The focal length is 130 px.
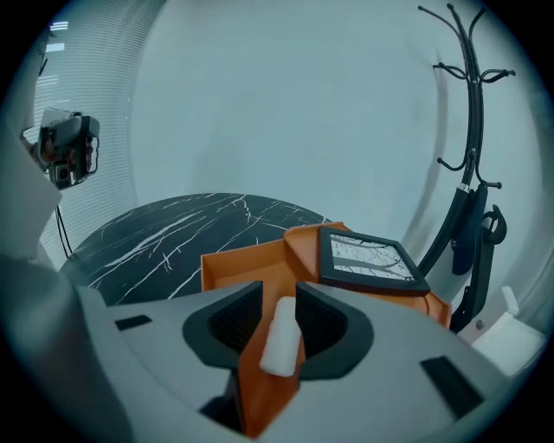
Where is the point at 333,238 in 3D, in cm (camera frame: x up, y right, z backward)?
(-3.2, 8.6, -19.2)

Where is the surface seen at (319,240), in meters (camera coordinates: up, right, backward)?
(-0.033, 0.063, -0.191)

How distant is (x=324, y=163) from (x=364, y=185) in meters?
0.186

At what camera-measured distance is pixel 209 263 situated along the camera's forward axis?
0.170 m

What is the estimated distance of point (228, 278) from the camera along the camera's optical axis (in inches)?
7.50

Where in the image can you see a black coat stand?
[472, 130]

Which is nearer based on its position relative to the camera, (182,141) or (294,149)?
(294,149)

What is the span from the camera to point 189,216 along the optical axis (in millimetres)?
362

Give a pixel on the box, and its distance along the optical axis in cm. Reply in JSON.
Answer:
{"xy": [246, 265], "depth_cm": 19.6}

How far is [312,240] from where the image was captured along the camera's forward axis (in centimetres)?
20.4

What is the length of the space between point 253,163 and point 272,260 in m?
0.505

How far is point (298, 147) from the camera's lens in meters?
0.492

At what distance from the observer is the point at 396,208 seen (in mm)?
434

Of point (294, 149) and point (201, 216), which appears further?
point (294, 149)

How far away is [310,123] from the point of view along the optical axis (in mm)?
437

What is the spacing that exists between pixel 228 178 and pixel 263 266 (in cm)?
58.3

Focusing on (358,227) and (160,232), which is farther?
(358,227)

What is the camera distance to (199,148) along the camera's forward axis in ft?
2.128

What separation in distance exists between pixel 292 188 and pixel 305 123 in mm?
275
